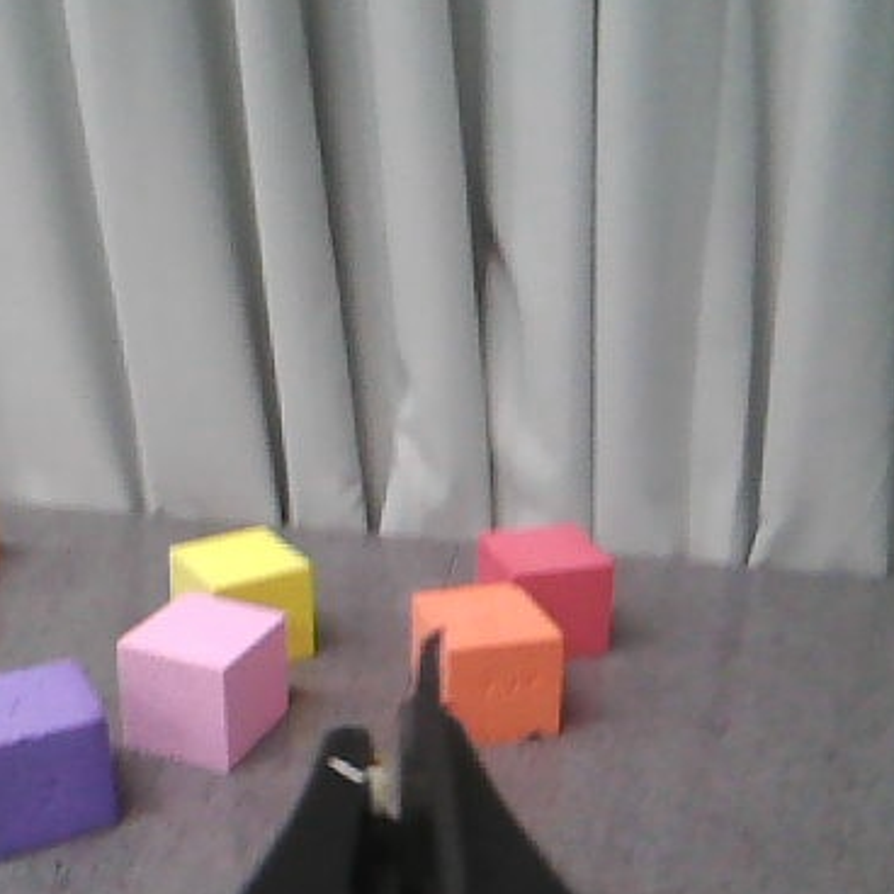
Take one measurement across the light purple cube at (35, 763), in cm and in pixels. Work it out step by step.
True span ≈ 7.8 cm
Endpoints: (16, 672), (52, 843)
Apparent span = √((52 - 16)² + (843 - 672)²) = 175 px
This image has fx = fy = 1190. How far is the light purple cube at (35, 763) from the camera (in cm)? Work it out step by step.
Distance = focal length × true span / apparent span = 1190 × 7.8 / 175 = 53.0 cm
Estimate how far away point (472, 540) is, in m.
0.840
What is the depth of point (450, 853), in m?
0.087
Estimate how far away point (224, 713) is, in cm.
56.4
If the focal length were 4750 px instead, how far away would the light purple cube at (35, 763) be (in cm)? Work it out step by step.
Distance = focal length × true span / apparent span = 4750 × 7.8 / 175 = 211.7 cm
